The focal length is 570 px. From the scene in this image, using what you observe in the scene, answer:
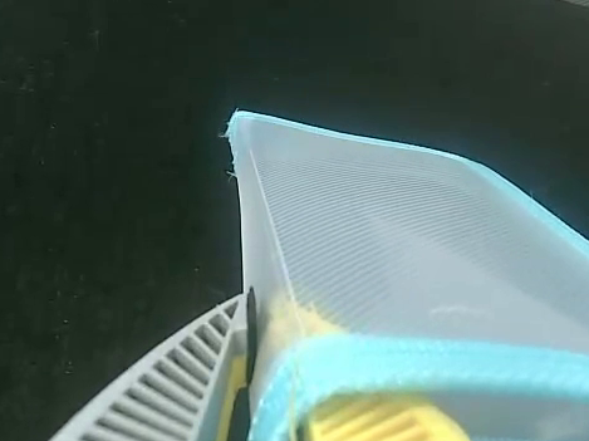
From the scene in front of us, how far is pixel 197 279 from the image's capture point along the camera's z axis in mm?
256

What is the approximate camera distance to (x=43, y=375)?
0.721 feet

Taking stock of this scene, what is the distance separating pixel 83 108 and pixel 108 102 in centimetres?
1.3

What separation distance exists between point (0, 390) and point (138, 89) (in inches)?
6.70

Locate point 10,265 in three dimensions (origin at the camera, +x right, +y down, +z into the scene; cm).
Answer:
(-11.9, 1.9, 24.6)

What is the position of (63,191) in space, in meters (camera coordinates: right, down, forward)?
(-0.108, -0.013, 0.273)

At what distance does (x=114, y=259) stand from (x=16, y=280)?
39mm

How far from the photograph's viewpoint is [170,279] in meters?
0.255

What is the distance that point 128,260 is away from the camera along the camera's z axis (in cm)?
25.7

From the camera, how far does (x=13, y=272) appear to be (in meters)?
0.244

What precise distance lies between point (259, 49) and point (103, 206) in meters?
0.142

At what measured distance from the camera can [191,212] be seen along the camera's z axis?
0.277m

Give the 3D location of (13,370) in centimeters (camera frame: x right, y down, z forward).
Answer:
(-10.6, 5.6, 21.9)

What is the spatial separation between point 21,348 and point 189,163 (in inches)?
4.57

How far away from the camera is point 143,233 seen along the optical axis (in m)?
0.267

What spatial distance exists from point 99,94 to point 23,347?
14.3cm

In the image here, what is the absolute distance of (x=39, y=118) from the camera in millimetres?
292

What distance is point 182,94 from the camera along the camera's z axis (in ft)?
1.048
